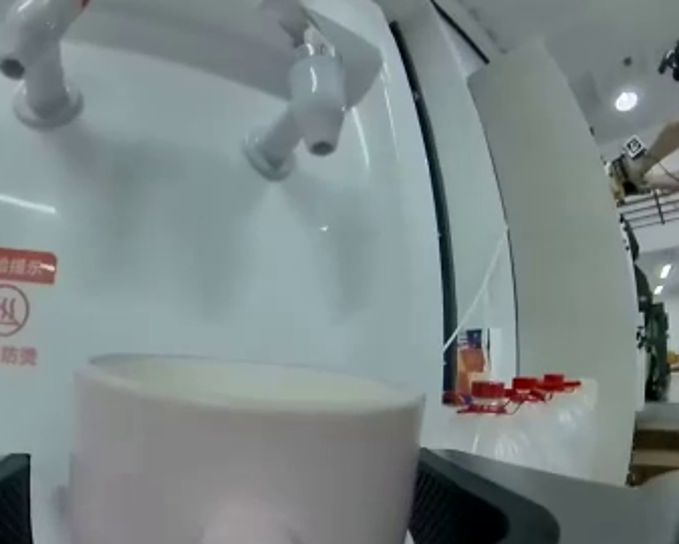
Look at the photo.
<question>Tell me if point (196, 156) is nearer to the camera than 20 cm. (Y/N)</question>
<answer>Y</answer>
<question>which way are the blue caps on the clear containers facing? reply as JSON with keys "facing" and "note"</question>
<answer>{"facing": "up", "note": "the caps are red, not blue"}</answer>
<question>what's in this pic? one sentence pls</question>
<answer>A wrist or gripper camera view of a white cup held in front of a white dispenser-like machine with two spouts, in a brightly lit indoor space.</answer>
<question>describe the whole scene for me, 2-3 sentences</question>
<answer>A white cup is held between dark gripper jaws in front of a glossy white panel with two spouts, which looks like a water dispenser. To the right are clear containers with red caps beside a pale upright panel. Further back on the right is a bright indoor space with ceiling lights and some blurry equipment.</answer>
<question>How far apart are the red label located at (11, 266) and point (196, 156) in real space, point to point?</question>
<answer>8.9 cm</answer>
